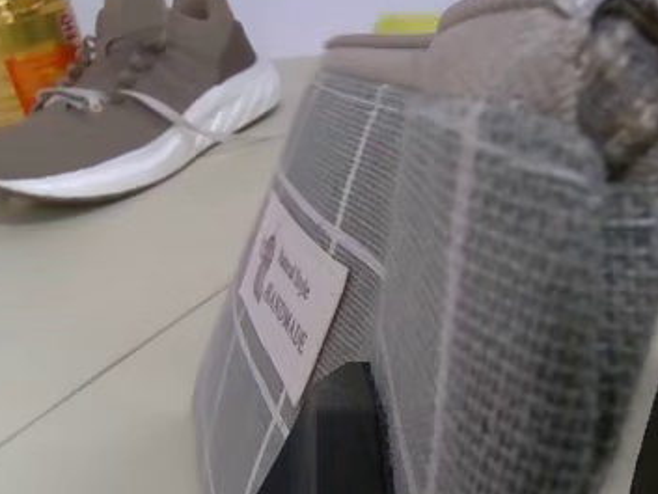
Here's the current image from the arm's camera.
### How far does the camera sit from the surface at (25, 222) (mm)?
501 mm or so.

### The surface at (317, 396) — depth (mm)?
Close to 77 mm.

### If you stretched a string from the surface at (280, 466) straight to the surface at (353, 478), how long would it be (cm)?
Looks like 0.9 cm.

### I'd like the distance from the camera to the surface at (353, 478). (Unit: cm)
6.4 cm or so.

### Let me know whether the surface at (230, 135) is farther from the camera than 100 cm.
No.

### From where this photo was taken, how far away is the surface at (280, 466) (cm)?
I'd estimate 7.0 cm.

